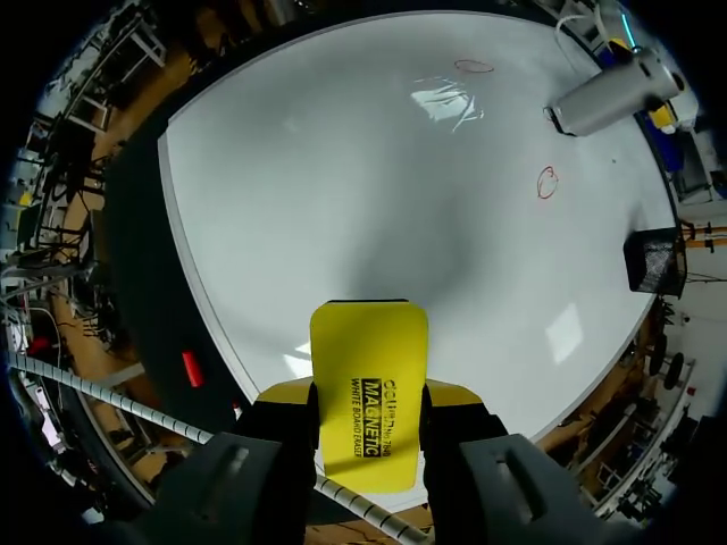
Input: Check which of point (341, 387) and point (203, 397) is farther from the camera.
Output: point (203, 397)
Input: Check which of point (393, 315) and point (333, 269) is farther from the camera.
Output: point (333, 269)
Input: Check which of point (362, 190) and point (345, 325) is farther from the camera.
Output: point (362, 190)
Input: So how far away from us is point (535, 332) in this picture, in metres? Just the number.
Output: 0.185
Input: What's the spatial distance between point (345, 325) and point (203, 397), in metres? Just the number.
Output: 0.232
